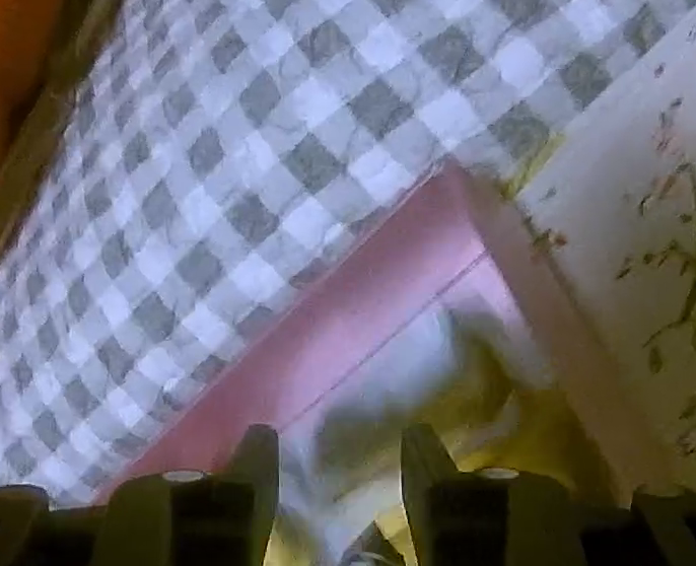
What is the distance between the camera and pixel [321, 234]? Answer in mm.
roughly 270 mm
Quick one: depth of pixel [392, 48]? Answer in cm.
roughly 25.2 cm
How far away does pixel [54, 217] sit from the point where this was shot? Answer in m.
roughly 0.366 m
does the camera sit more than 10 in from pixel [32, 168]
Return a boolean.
true
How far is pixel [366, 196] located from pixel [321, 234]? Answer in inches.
roughly 0.9 in
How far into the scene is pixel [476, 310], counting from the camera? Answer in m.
roughly 0.232 m
